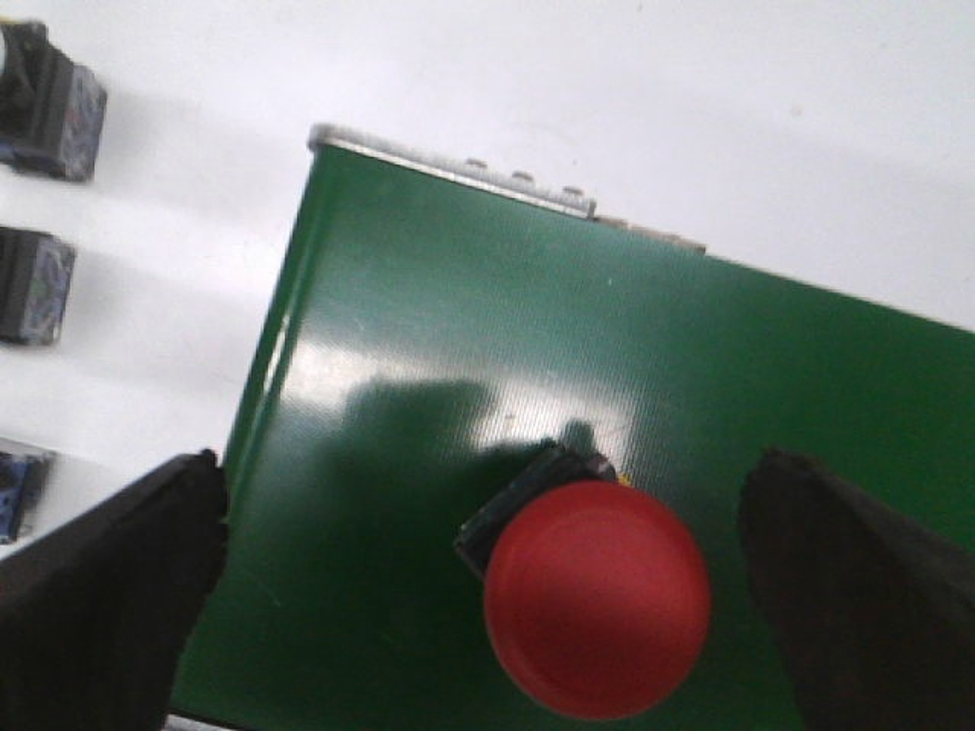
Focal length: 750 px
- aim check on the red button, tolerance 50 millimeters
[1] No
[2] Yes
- [2]
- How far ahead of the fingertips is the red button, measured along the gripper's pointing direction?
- 7 millimeters
